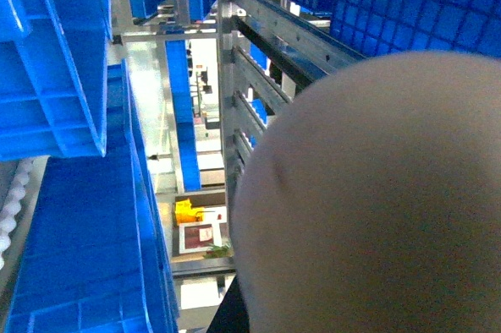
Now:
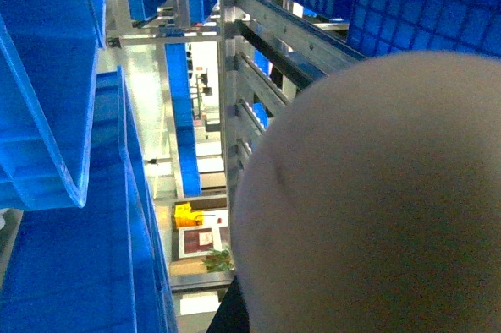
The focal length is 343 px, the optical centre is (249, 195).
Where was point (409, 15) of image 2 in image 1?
[380, 7]
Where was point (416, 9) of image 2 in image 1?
[386, 2]
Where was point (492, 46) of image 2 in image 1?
[443, 32]
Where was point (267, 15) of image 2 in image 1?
[261, 10]
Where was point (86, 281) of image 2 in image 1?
[99, 241]
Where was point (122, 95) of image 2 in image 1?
[126, 85]
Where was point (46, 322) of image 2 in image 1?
[66, 272]
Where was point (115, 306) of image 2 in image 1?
[125, 260]
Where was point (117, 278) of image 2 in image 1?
[125, 238]
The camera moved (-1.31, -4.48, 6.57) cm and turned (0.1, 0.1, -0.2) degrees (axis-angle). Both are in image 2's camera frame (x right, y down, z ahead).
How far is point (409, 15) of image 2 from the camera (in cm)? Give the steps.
Same point in image 1: (380, 7)
Lens distortion: small
Without the rotation = (380, 7) rotated by (-0.1, -0.1, 0.2) degrees = (380, 8)
Shift in x = 380 − 409 = -29 px
Pixels from centre = 380 − 249 = 131 px
Depth = (focal length × move right − pixels from centre × move ahead) ÷ shift = (343 × (-1.31) − 131 × 6.57) ÷ (-29) = (-449.33 − 860.67) ÷ (-29) = -1310 ÷ (-29) = 45.2 cm
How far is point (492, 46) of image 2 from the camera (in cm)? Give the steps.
Same point in image 1: (443, 32)
Lens distortion: small
Without the rotation = (443, 32) rotated by (-0.1, -0.1, 0.2) degrees = (443, 34)
Shift in x = 443 − 492 = -49 px
Pixels from centre = 443 − 249 = 194 px
Depth = (focal length × move right − pixels from centre × move ahead) ÷ shift = (343 × (-1.31) − 194 × 6.57) ÷ (-49) = (-449.33 − 1274.58) ÷ (-49) = -1723.91 ÷ (-49) = 35.2 cm
